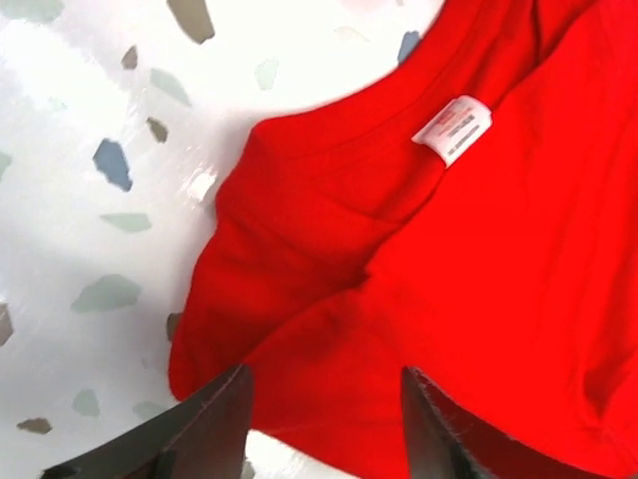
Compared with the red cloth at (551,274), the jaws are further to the left in the image.
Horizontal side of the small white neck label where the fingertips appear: left
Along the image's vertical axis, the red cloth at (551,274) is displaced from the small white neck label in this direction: down.
